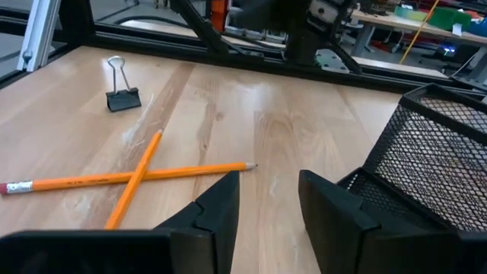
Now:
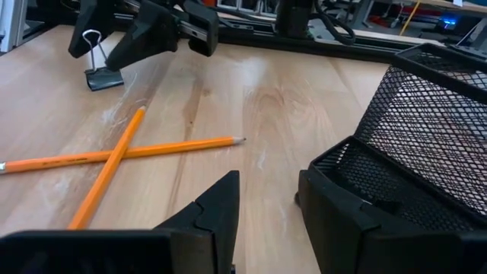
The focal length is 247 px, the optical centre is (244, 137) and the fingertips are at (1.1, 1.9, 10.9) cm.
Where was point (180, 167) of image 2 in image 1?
[196, 190]
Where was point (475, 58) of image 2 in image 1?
[479, 99]
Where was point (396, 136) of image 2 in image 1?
[406, 175]
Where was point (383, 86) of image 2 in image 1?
[392, 123]
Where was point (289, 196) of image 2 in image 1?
[300, 225]
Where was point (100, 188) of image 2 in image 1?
[122, 209]
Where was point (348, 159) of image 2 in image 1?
[356, 188]
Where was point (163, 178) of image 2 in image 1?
[179, 201]
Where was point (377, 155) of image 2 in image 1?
[387, 188]
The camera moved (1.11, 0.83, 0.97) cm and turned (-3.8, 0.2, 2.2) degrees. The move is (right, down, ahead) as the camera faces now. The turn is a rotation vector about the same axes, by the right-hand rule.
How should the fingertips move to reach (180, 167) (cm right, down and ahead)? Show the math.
In image 1: (196, 190)
Lens distortion: small
Without the rotation = (196, 190) rotated by (3.8, -0.2, -2.2) degrees = (197, 175)
Shift in x = 197 - 180 = 17 px
Pixels from centre = 197 - 244 = -47 px
Depth = (focal length · move right - pixels from centre · move ahead) / shift = (247 · 1.11 - (-47) · 0.97) / 17 = (274.17 - (-45.59)) / 17 = 319.76 / 17 = 18.8 cm
Right of the camera = (x - centre x) · depth / focal length = (180 - 244) · 18.8 / 247 = -4.9 cm
Down from the camera = (y - centre y) · depth / focal length = (167 - 137) · 18.8 / 247 = 2.3 cm
Offset = (right, down, depth) - fingertips = (-4.9, 2.3, 18.8) - (1.1, 1.9, 10.9) = (-6.0, 0.4, 7.9) cm
Between the fingers? no
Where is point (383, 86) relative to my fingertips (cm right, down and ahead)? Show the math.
In image 1: (392, 123)
Lens distortion: small
Without the rotation = (392, 123) rotated by (3.8, -0.2, -2.2) degrees = (391, 101)
Shift in y = 101 - 86 = 15 px
Pixels from centre = 101 - 137 = -36 px
Depth = (focal length · move down - pixels from centre · move ahead) / shift = (247 · 0.83 - (-36) · 0.97) / 15 = (205.01 - (-34.92)) / 15 = 239.93 / 15 = 16.0 cm
Right of the camera = (x - centre x) · depth / focal length = (383 - 244) · 16.0 / 247 = 9.0 cm
Down from the camera = (y - centre y) · depth / focal length = (86 - 137) · 16.0 / 247 = -3.3 cm
Offset = (right, down, depth) - fingertips = (9.0, -3.3, 16.0) - (1.1, 1.9, 10.9) = (7.9, -5.2, 5.1) cm
Between the fingers? no
